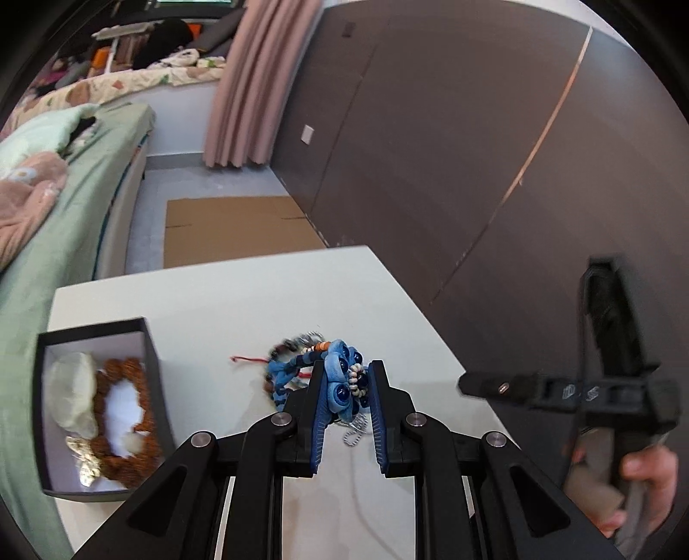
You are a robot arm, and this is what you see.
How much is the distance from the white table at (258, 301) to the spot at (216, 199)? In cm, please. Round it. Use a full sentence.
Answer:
The white table at (258, 301) and the spot at (216, 199) sit about 113 cm from each other.
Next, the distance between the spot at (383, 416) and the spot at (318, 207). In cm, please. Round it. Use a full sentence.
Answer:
The vector from the spot at (383, 416) to the spot at (318, 207) has a length of 116 cm.
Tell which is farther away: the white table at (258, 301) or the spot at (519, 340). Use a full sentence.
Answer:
Of the white table at (258, 301) and the spot at (519, 340), the one farther from the camera is the spot at (519, 340).
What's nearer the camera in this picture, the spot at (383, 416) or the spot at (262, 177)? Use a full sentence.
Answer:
Of the spot at (383, 416) and the spot at (262, 177), nearest the camera position is the spot at (383, 416).
